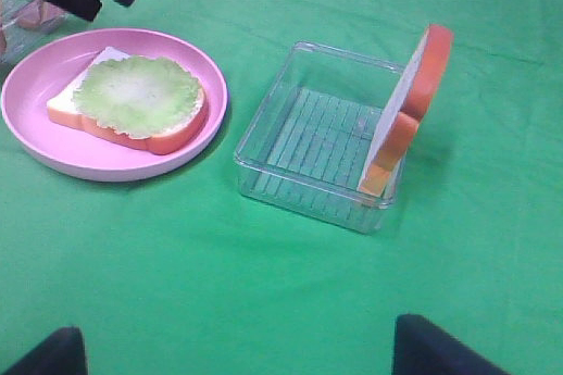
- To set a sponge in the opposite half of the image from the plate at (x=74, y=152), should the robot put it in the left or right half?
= right
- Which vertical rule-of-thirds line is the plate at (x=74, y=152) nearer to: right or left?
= left
